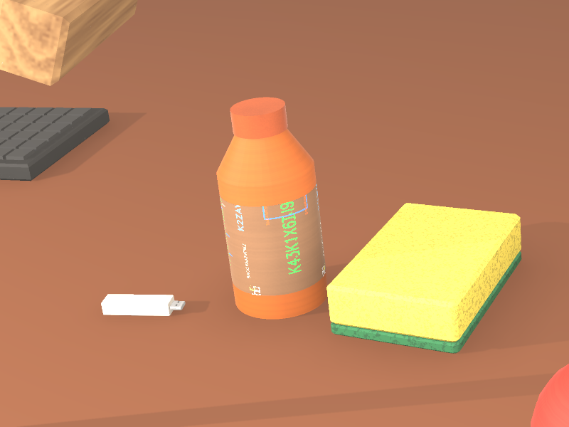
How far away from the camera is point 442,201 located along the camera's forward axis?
0.76 metres

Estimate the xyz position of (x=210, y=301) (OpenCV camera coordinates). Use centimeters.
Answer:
(-4.3, 5.1, 66.5)

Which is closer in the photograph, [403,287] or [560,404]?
[560,404]

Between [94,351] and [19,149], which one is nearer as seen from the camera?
[94,351]

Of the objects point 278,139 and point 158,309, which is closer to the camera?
point 278,139

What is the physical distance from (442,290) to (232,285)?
0.13 m

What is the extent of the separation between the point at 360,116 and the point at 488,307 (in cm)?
33.9

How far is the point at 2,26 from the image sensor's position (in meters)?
0.38

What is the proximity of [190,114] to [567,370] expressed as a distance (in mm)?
588

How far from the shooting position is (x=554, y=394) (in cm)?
44.1

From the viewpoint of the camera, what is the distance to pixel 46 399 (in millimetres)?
587

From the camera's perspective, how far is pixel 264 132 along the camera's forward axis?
1.984ft

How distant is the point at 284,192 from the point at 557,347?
162 millimetres

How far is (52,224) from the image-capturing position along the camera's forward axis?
2.611 feet

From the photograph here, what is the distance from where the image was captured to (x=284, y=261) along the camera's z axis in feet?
2.04

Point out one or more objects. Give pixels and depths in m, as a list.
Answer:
- plug (141, 304): 0.655 m

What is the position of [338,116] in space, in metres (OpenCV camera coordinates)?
(0.044, -0.080, 0.935)

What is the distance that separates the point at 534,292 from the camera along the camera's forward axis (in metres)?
0.63
